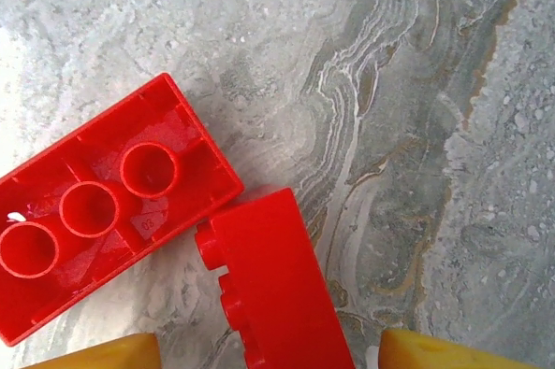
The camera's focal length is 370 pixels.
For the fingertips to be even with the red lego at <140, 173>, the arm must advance 1.5 cm.
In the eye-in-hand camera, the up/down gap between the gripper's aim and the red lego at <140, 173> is 4.2 cm up.
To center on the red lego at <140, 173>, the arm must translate left.
